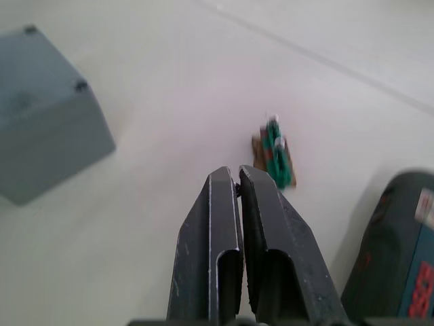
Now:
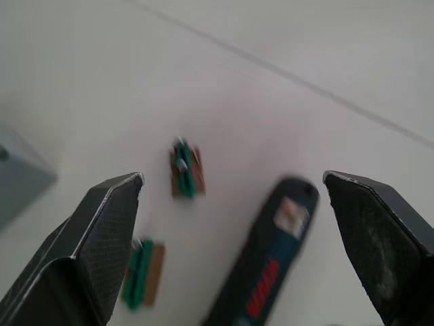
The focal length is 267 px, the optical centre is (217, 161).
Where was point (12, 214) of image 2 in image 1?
[56, 177]
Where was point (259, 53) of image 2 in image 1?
[343, 64]
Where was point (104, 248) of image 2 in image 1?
on the gripper
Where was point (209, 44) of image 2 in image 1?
[290, 50]
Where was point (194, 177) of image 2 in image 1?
[289, 160]
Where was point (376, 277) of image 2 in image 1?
on the gripper
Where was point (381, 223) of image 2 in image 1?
on the gripper
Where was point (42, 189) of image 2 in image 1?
[97, 156]
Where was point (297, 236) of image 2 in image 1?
out of view
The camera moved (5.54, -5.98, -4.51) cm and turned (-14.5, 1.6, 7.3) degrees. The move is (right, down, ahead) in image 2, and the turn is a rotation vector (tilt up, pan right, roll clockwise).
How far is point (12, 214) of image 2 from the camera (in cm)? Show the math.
Match in image 1: (56, 177)
Lens distortion: small
With the camera's turn undone = (56, 177) rotated by (14.5, -1.6, -7.3) degrees = (44, 130)
Disparity in y = 130 - 214 = -84 px
Pixels from centre = 130 - 161 = -31 px
Depth = (focal length * move down - pixels from centre * move ahead) / disparity = (267 * (-5.98) - (-31) * (-4.51)) / (-84) = (-1596.66 - 139.81) / (-84) = -1736.47 / (-84) = 20.7 cm
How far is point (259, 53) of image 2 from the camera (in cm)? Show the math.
Match in image 1: (343, 64)
Lens distortion: small
With the camera's turn undone = (343, 64) rotated by (14.5, -1.6, -7.3) degrees = (332, -38)
Disparity in y = -38 - 53 = -91 px
Pixels from centre = -38 - 161 = -199 px
Depth = (focal length * move down - pixels from centre * move ahead) / disparity = (267 * (-5.98) - (-199) * (-4.51)) / (-91) = (-1596.66 - 897.49) / (-91) = -2494.15 / (-91) = 27.4 cm
